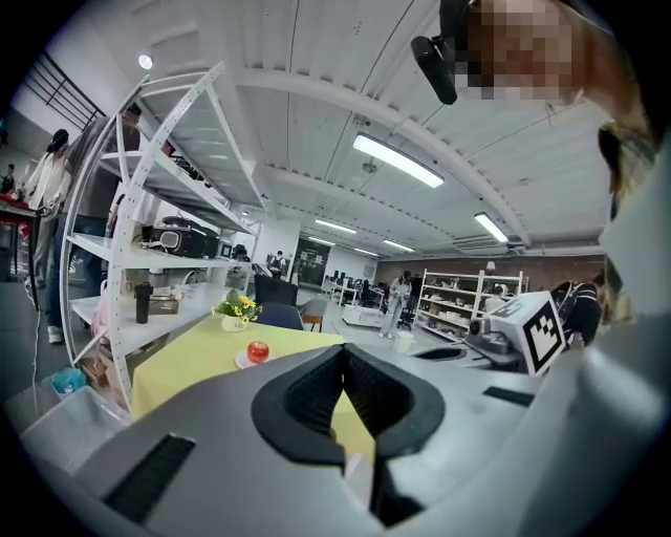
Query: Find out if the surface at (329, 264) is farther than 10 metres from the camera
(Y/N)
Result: N
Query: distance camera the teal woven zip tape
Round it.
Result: I can't find the teal woven zip tape in this picture.
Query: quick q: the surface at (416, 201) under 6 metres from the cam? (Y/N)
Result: Y
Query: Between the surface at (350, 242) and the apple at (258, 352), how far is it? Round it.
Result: 4.7 metres
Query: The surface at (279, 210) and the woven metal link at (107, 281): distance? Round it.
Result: I don't see the woven metal link anywhere in the frame.
